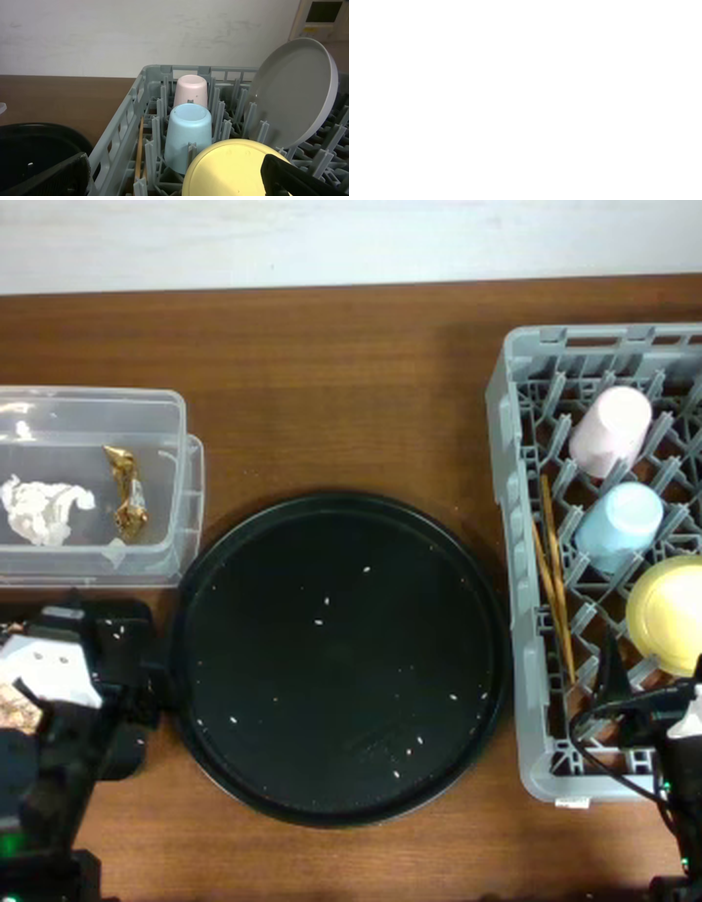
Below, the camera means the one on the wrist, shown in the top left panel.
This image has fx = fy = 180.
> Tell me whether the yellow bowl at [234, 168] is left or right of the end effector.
Right
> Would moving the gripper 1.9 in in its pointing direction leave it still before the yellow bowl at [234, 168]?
Yep
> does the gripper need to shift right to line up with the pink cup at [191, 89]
Yep
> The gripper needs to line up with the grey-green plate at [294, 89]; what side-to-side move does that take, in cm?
Right by 19.1 cm
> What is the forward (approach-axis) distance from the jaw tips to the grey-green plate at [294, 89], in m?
0.187 m
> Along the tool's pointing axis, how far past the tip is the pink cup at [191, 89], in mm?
235 mm
